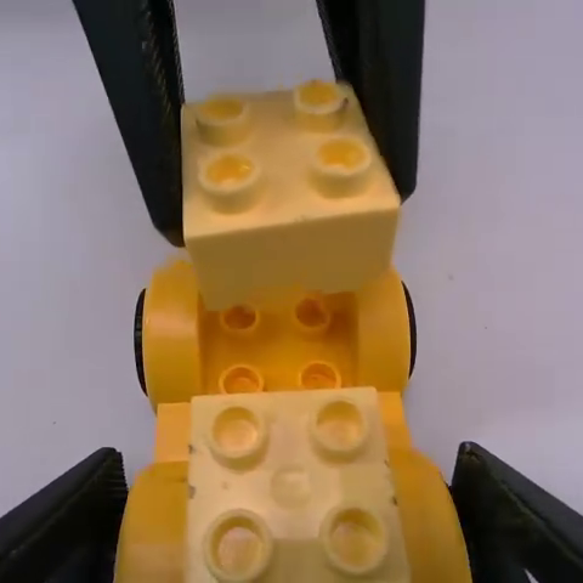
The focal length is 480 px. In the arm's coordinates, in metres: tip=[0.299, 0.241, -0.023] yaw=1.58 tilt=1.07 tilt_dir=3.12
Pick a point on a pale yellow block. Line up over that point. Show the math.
Pale yellow block: at (289, 182)
Where the gripper would land: (287, 471)
Error right in the picture ~ -0.001 m
Error up in the picture ~ 0.031 m
Picture right, in the arm's axes = (cos(yaw), sin(yaw)) = (cos(1.58), sin(1.58)) = (-0.009, 1.000)
Picture up, in the arm's axes = (-sin(yaw), cos(yaw)) = (-1.000, -0.009)
Move = error right * picture right + error up * picture up = -0.001 * (-0.009, 1.000) + 0.031 * (-1.000, -0.009) = (-0.031, -0.001) m
Target = tip + move = (0.299, 0.241) + (-0.031, -0.001) = (0.268, 0.240) m
Length of the move = sqrt((-0.031)**2 + (-0.001)**2) = 0.031 m
Already lined up (within 0.02 m)? 0.031 >= 0.02, so no
